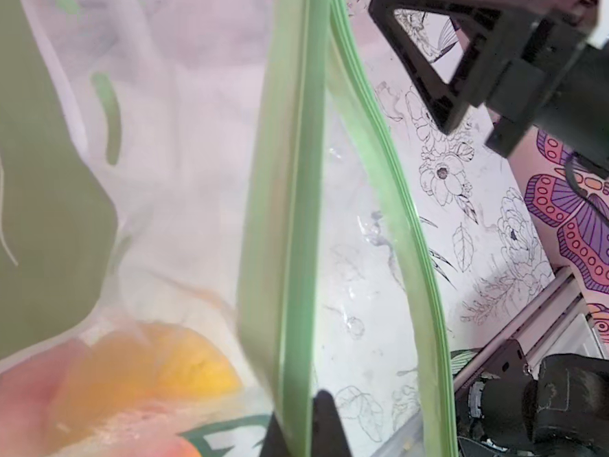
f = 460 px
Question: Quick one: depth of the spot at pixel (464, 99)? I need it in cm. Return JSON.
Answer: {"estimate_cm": 21.4}

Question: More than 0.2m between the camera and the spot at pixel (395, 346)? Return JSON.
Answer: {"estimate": true}

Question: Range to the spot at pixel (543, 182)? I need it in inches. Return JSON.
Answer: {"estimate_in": 27.5}

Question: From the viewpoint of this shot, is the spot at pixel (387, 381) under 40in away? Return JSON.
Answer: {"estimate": true}

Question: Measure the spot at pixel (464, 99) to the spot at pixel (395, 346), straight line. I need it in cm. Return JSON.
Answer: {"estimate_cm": 32.5}

